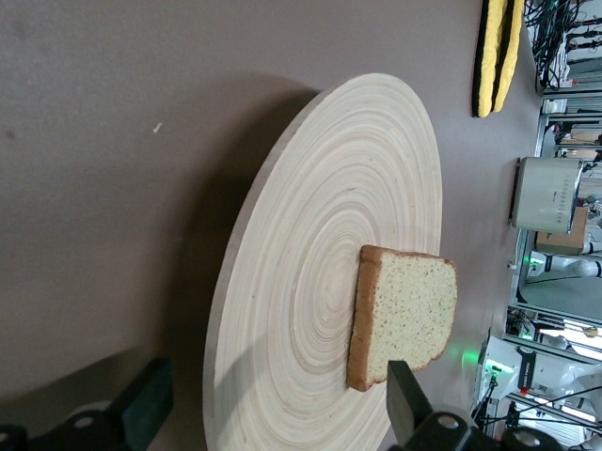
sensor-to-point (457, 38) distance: 46.8 cm
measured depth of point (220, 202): 18.2 cm
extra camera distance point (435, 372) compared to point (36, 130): 53.5 cm
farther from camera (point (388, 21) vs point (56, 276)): point (388, 21)
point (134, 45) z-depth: 13.6 cm
